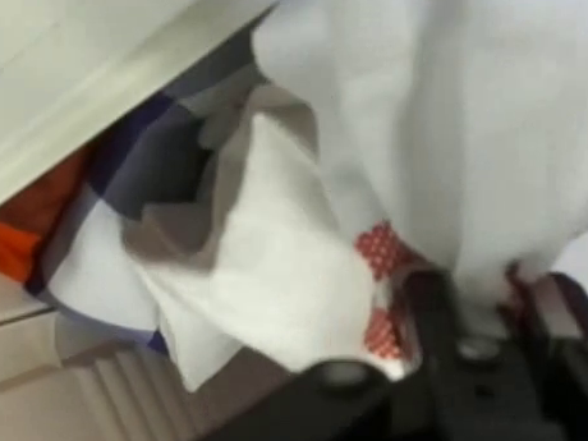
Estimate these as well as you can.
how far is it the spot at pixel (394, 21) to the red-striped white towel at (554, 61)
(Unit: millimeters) 26 mm.
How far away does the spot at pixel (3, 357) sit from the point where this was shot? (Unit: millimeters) 297 mm.
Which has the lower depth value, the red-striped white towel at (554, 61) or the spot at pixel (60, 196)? The red-striped white towel at (554, 61).
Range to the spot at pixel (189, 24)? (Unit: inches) 7.2 in.
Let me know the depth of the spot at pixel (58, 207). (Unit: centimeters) 28.9 cm.
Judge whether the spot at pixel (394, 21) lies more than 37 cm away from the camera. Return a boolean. False
